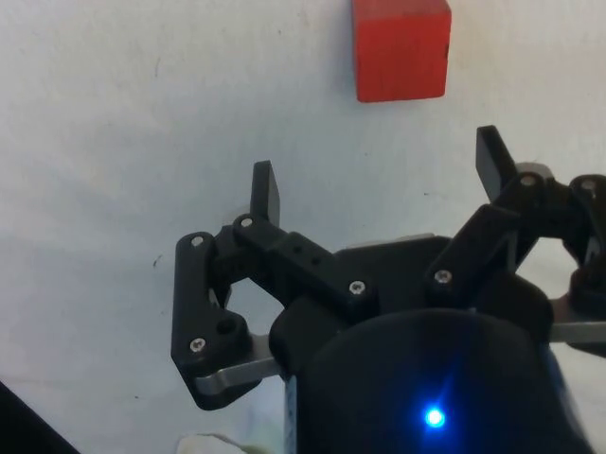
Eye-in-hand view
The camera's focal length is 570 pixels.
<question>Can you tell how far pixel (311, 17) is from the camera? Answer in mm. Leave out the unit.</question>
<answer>346</answer>
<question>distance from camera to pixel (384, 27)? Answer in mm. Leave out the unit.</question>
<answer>299</answer>
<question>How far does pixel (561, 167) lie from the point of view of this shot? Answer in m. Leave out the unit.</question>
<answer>0.420</answer>
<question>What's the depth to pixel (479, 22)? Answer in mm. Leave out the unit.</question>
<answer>349</answer>
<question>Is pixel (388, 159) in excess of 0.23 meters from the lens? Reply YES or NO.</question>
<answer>YES</answer>
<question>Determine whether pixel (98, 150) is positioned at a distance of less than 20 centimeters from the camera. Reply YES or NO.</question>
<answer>NO</answer>
